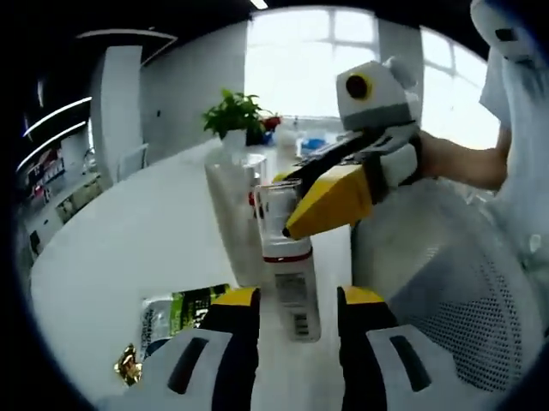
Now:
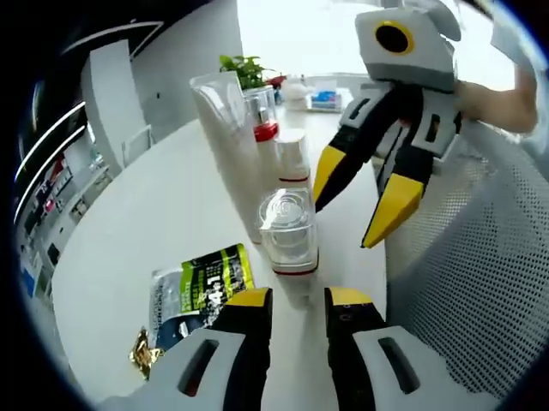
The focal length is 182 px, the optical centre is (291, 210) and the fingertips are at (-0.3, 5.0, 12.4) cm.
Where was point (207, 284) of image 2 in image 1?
[196, 315]
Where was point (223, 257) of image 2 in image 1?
[211, 293]
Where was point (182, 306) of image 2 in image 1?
[171, 330]
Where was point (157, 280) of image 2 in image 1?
[147, 304]
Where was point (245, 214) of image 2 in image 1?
[233, 255]
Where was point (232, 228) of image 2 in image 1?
[220, 268]
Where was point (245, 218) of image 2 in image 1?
[232, 259]
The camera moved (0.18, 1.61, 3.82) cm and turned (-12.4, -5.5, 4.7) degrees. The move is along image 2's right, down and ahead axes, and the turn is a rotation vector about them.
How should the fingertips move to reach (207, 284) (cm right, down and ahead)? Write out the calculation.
In image 1: (196, 315)
Lens distortion: too large to triangulate
Depth by eye ≈ 18.1 cm
Right of the camera ≈ -9.8 cm
Down from the camera ≈ 8.6 cm
From the fingertips = (right, down, depth) − fingertips = (-9.8, 8.6, 18.1) − (-0.3, 5.0, 12.4) = (-9.5, 3.6, 5.7) cm
Between the fingers? no
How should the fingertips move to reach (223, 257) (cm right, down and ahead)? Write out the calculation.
In image 1: (211, 293)
Lens distortion: too large to triangulate
Depth by eye ≈ 20.8 cm
Right of the camera ≈ -8.4 cm
Down from the camera ≈ 5.8 cm
From the fingertips = (right, down, depth) − fingertips = (-8.4, 5.8, 20.8) − (-0.3, 5.0, 12.4) = (-8.1, 0.8, 8.4) cm
Between the fingers? no
